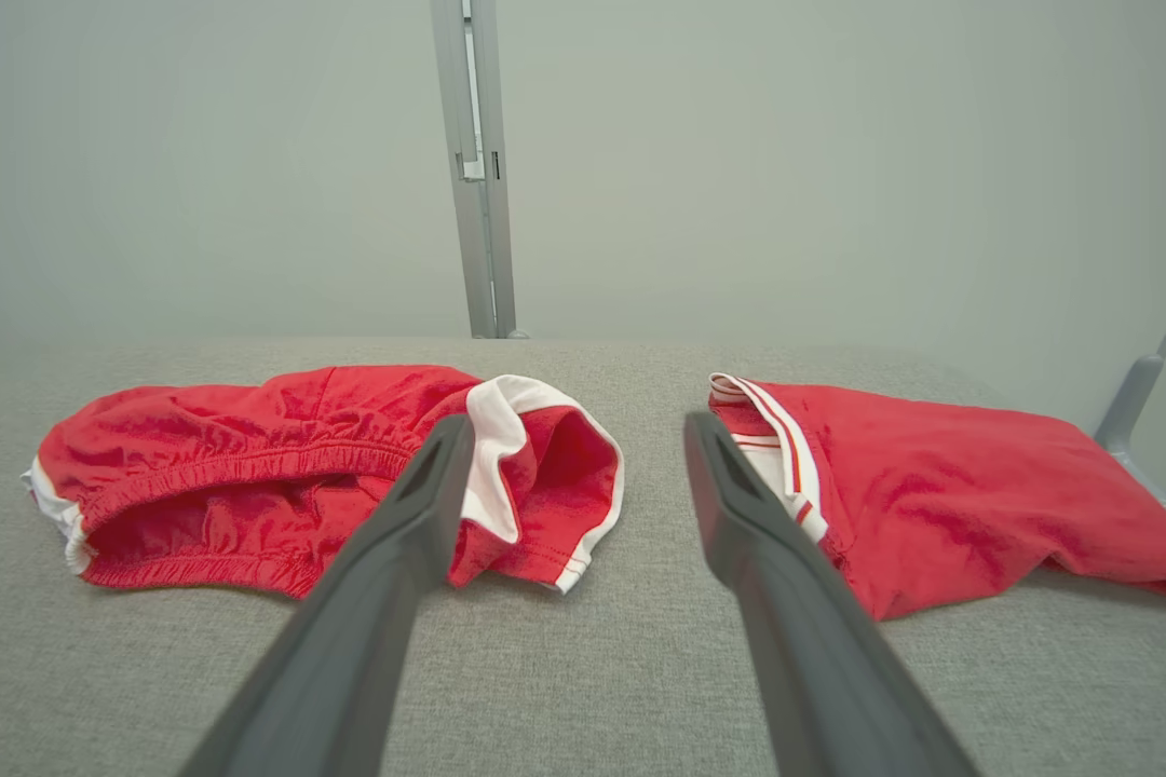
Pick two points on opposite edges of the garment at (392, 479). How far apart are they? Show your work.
Actual size ≈ 30.1 cm
Endpoints: (32, 489), (622, 474)
Apparent size = √((622 − 32)² + (489 − 474)²) = 590 px
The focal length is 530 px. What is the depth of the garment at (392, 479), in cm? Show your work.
Depth = focal length × actual size / apparent size = 530 × 30.1 / 590 = 27.0 cm
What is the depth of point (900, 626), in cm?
22.9
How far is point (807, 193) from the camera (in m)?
0.71
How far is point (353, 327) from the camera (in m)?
0.86
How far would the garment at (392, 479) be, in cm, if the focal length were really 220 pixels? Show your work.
Depth = focal length × actual size / apparent size = 220 × 30.1 / 590 = 11.2 cm
